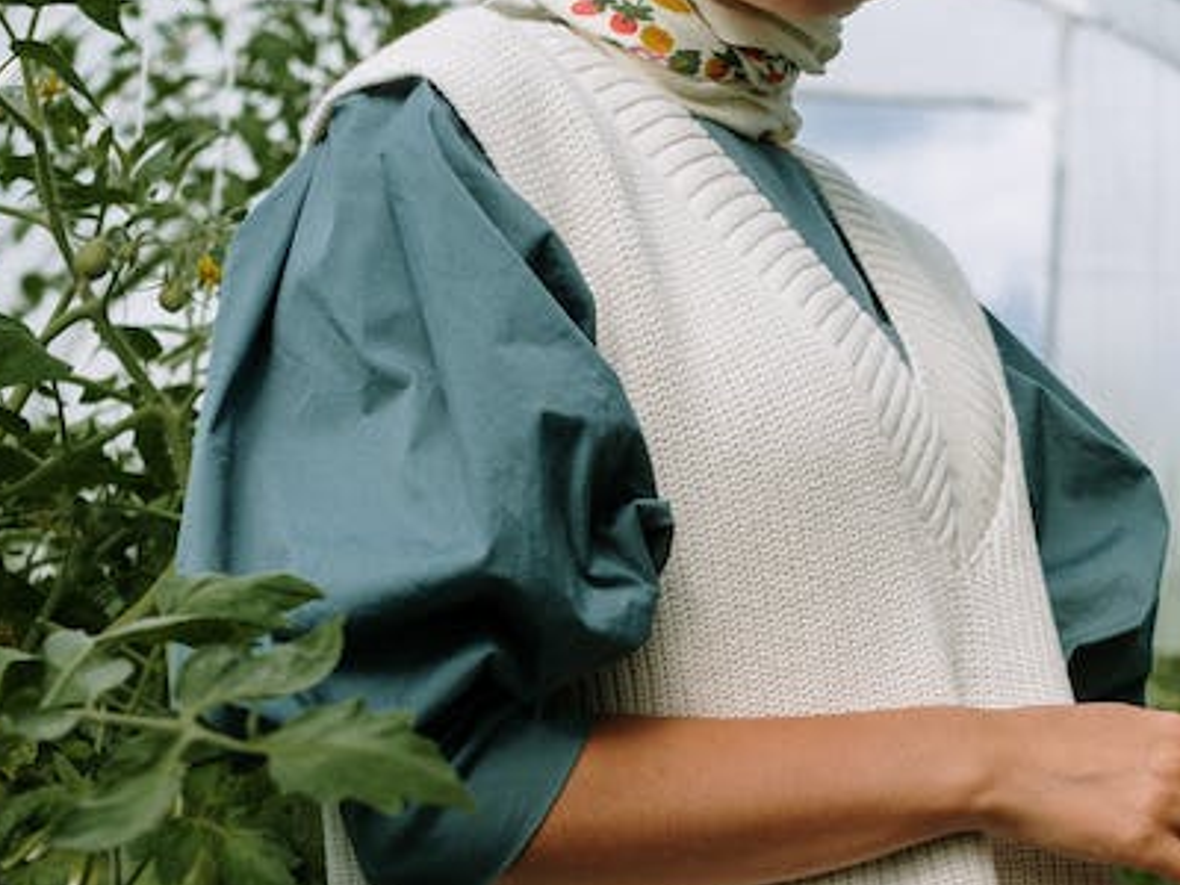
Depth estimate for the puff sleeve seen at (432, 470), please. 1.54 m
What's the depth of point (977, 576) in this frame? 1.76 m
Tell me how far into the scene point (556, 541) sits, measured from the camera. 1.54 m
